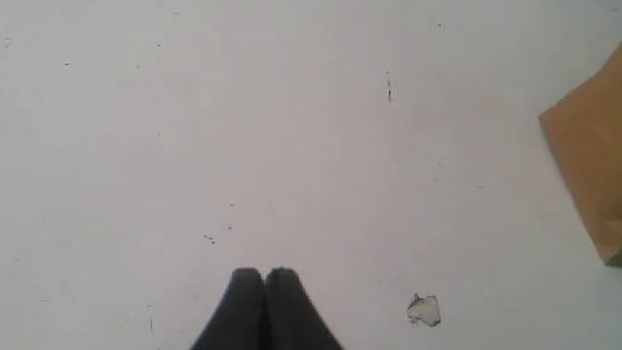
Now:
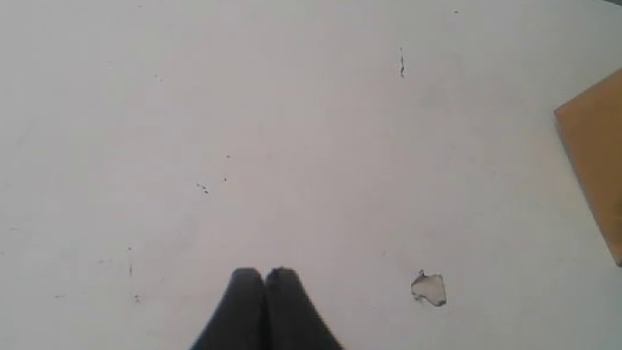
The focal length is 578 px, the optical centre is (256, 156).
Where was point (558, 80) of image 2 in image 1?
[544, 83]
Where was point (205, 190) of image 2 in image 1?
[212, 240]
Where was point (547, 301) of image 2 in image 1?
[538, 308]
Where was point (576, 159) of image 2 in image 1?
[562, 164]
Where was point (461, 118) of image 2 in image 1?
[448, 136]
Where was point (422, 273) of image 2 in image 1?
[417, 296]
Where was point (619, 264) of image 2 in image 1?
[606, 264]
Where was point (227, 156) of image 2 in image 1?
[230, 204]
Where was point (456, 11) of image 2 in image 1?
[439, 26]
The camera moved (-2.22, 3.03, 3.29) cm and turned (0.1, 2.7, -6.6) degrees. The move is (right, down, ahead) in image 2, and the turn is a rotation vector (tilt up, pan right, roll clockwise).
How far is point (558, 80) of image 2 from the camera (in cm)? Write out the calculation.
Match in image 1: (544, 83)
Lens distortion: small
Corrected for the turn = (544, 83) rotated by (-0.1, -2.7, 6.6) degrees = (517, 117)
Disparity in x = 517 − 558 = -41 px
Pixels from centre = 517 − 256 = 261 px
Depth = (focal length × move right − pixels from centre × move ahead) / disparity = (578 × (-2.22) − 261 × 3.29) / (-41) = (-1283.16 − 858.69) / (-41) = -2141.85 / (-41) = 52.2 cm
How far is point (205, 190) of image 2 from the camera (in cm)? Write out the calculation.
Match in image 1: (212, 240)
Lens distortion: small
Corrected for the turn = (212, 240) rotated by (-0.1, -2.7, 6.6) degrees = (175, 234)
Disparity in y = 234 − 190 = 44 px
Pixels from centre = 234 − 156 = 78 px
Depth = (focal length × move down − pixels from centre × move ahead) / disparity = (578 × 3.03 − 78 × 3.29) / 44 = (1751.34 − 256.62) / 44 = 1494.72 / 44 = 34.0 cm
